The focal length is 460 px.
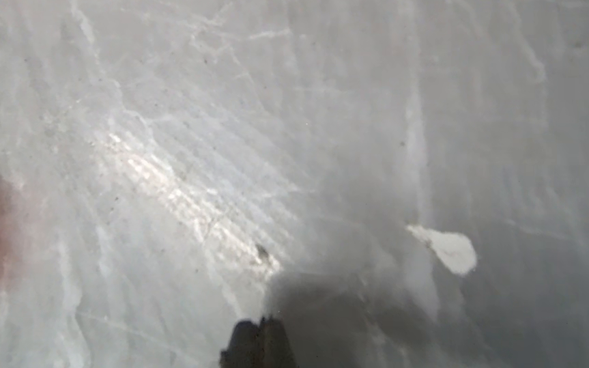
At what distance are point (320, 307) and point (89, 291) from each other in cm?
6.0

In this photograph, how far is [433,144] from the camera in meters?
0.10

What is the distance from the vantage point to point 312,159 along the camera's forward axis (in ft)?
0.34

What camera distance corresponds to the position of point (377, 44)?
0.10m

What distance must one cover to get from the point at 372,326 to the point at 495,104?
0.05m

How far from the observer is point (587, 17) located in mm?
85

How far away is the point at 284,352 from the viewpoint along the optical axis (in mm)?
89

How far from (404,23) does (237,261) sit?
0.06 m

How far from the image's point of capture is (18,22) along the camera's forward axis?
114mm

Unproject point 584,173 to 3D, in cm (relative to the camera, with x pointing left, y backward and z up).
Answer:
(-5.3, -9.1, 0.3)

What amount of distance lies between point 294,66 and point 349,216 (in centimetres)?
3.2

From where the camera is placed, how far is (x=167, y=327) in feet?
0.39

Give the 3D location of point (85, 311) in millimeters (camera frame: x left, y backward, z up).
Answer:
(54, -123, -29)

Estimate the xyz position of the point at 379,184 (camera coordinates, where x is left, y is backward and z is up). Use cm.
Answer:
(-1.7, -10.0, 0.1)

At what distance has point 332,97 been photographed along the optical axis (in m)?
0.10

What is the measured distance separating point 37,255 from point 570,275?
0.405 feet

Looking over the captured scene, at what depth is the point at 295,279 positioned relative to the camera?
0.11 meters

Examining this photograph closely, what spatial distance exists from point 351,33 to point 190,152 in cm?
4.6
